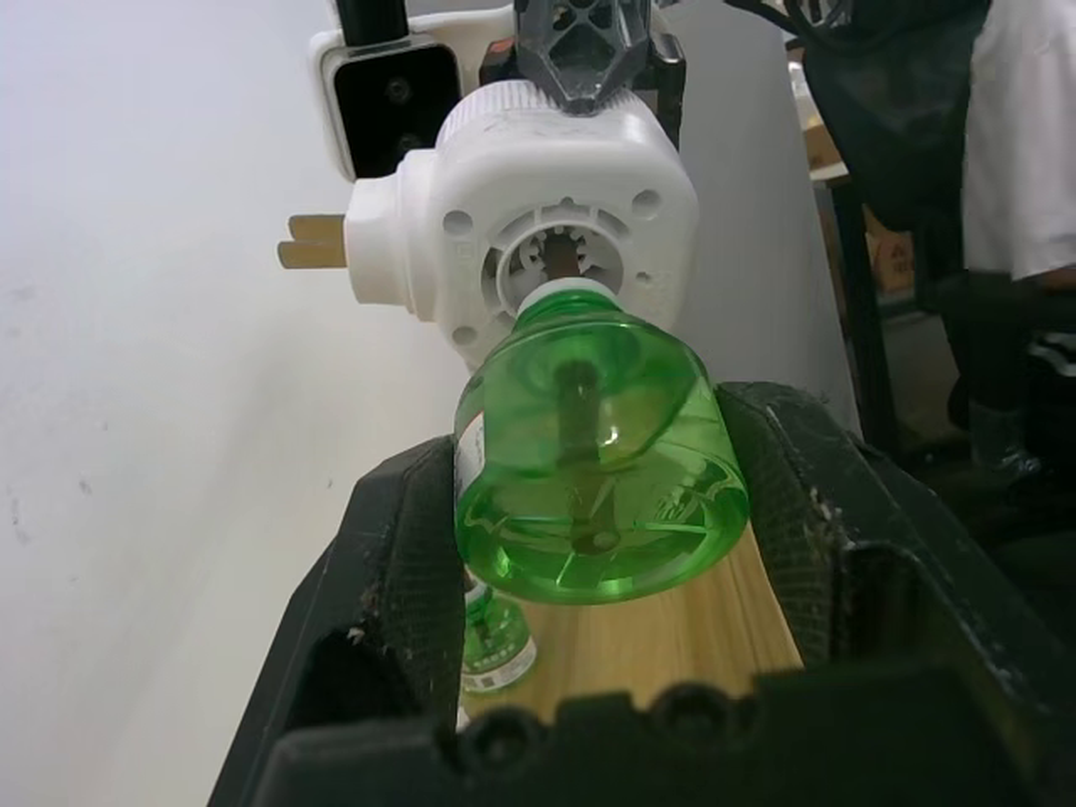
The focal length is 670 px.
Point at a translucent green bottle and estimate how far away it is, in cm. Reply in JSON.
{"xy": [599, 483], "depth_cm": 9.1}
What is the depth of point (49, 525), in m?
0.244
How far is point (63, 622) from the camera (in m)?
0.239
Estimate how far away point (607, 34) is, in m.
0.129
